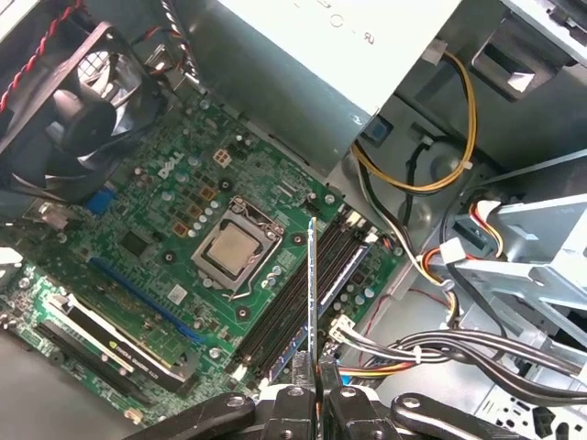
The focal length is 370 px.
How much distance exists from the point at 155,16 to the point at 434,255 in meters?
0.255

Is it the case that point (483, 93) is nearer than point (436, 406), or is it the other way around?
point (436, 406)

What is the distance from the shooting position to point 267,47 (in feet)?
0.575

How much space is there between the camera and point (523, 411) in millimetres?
295

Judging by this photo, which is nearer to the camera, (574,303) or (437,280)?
(574,303)

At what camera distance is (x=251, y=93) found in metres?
0.253

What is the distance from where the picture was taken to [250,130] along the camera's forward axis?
1.037ft

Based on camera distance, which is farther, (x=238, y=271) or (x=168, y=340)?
(x=238, y=271)

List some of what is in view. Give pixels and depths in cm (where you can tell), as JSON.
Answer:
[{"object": "ram", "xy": [313, 292]}, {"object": "fan", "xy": [83, 102], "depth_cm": 18.8}, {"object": "expansion card", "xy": [110, 339], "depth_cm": 22.2}]

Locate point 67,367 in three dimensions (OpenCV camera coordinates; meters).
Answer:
(-0.179, 0.113, 0.285)

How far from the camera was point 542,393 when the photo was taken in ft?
0.663

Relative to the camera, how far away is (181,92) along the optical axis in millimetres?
291

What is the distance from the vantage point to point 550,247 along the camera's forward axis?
0.798 feet

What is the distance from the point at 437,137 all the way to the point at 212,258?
0.735 feet

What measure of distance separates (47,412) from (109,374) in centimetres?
4.4

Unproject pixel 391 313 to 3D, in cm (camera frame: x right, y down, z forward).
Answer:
(8.6, 7.8, 31.7)

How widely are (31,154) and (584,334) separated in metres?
0.321

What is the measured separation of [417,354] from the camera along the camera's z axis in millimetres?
247
